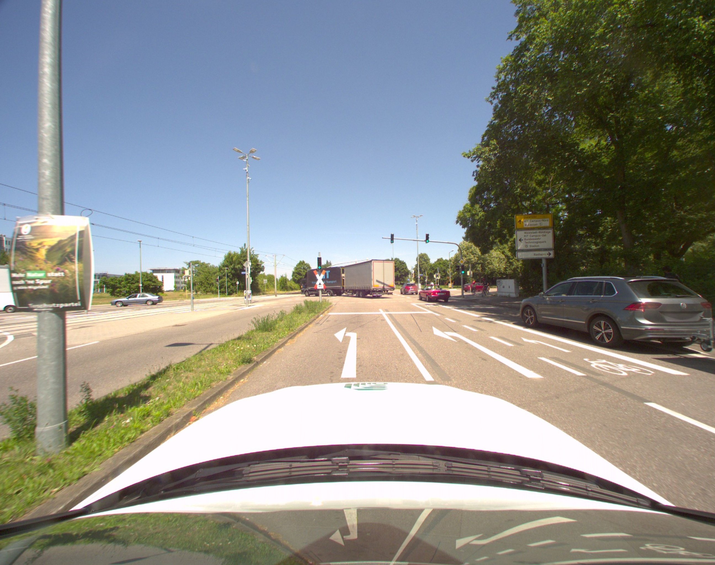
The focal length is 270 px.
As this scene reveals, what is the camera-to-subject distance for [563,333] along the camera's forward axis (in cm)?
779

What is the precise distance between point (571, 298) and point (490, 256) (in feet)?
190

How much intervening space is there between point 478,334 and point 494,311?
22.5ft

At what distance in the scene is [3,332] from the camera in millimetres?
11892

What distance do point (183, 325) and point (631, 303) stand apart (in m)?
14.3

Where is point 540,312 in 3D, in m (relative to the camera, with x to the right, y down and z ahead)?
(5.57, 0.97, 8.36)

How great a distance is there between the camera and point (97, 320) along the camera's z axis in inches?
628

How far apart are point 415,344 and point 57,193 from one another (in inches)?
244

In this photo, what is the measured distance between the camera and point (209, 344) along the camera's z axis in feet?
23.4

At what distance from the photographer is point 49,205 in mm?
2364

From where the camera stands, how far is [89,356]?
6.26 meters

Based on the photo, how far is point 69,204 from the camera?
2.51m

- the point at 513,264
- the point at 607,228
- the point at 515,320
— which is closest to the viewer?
the point at 515,320

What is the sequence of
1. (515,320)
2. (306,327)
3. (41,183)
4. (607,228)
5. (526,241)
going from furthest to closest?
1. (607,228)
2. (526,241)
3. (515,320)
4. (306,327)
5. (41,183)

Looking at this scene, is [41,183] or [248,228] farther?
[248,228]

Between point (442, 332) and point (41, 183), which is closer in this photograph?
point (41, 183)

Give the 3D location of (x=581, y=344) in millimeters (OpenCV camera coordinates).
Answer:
(5229, 1497, 6382)

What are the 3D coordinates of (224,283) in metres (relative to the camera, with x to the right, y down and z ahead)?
(-26.21, 0.48, 50.62)

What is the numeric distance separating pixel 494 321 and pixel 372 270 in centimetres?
1622

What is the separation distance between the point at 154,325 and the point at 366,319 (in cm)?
903

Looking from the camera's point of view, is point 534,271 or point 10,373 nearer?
point 10,373

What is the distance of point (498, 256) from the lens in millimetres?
61086

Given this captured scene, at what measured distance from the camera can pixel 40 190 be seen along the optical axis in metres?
2.35
